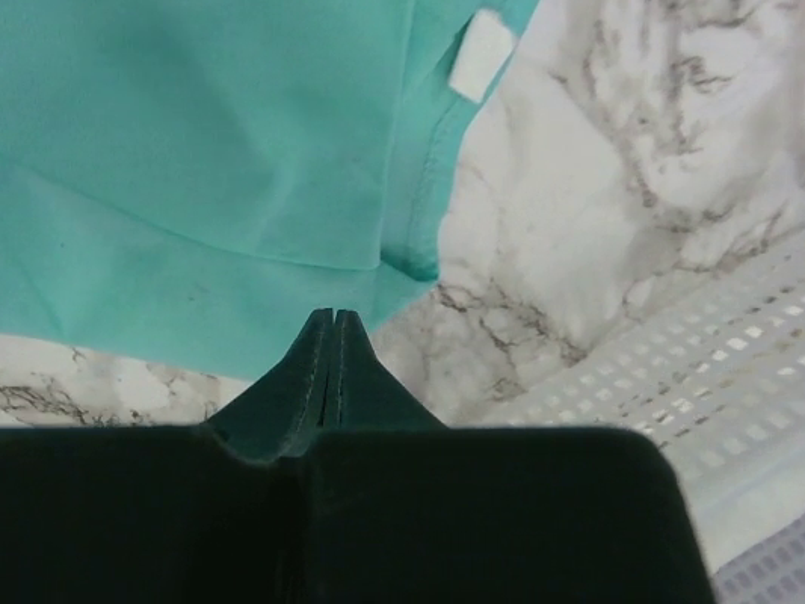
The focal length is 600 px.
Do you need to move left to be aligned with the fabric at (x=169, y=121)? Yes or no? Yes.
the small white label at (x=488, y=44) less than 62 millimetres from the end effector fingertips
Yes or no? No.
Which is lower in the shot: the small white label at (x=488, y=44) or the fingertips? The fingertips.
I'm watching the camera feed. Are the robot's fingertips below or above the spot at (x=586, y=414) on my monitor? Above.
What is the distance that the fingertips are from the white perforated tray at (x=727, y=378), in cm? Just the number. 30
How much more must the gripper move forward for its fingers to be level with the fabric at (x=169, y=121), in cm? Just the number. 6
